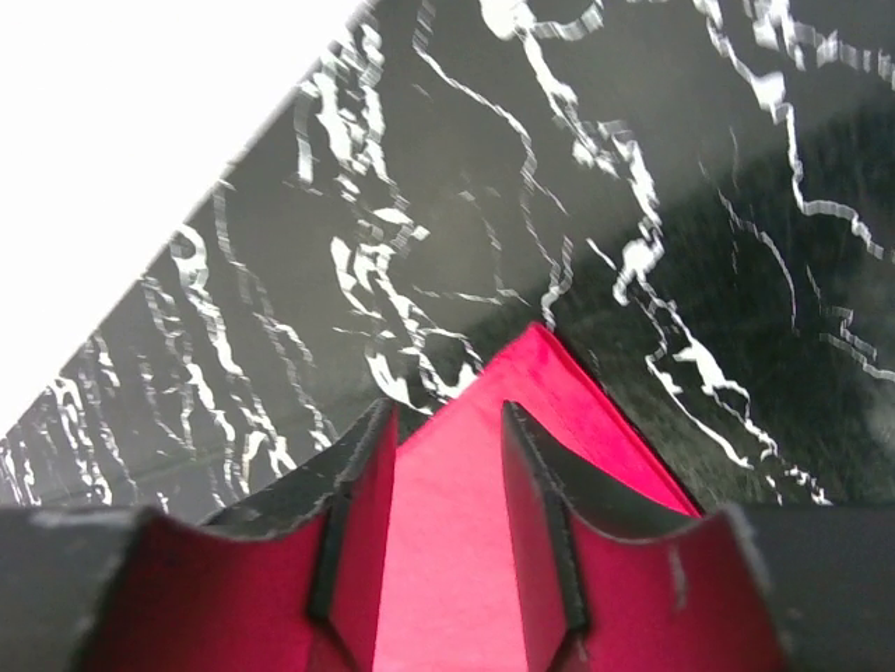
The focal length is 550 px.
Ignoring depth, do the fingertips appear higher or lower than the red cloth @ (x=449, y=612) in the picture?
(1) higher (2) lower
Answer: (1) higher
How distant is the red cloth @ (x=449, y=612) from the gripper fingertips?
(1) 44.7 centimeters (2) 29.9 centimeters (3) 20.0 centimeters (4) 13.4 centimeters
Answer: (4) 13.4 centimeters
